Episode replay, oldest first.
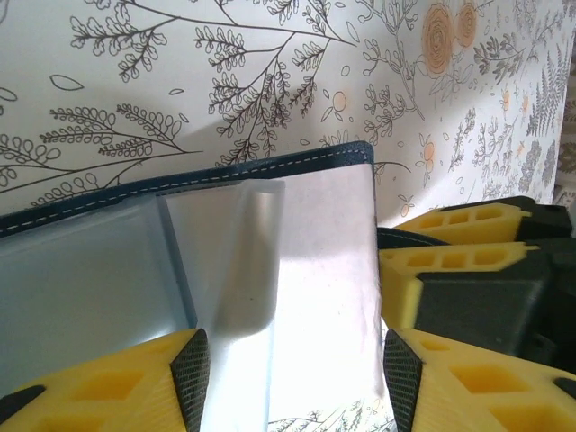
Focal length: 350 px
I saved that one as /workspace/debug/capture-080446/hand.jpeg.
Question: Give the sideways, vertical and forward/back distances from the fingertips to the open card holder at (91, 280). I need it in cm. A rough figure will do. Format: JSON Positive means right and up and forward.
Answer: {"right_cm": -6, "up_cm": 1, "forward_cm": 1}

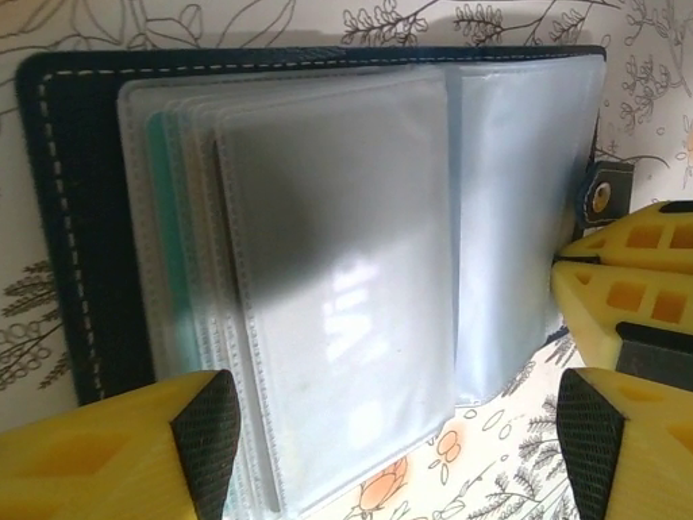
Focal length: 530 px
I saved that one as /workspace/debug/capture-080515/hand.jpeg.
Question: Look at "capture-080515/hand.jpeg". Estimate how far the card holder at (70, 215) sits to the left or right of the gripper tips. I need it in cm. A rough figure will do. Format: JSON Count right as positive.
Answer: {"right_cm": -5}

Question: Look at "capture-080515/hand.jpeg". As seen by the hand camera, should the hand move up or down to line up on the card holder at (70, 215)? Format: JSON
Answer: {"value": "up"}

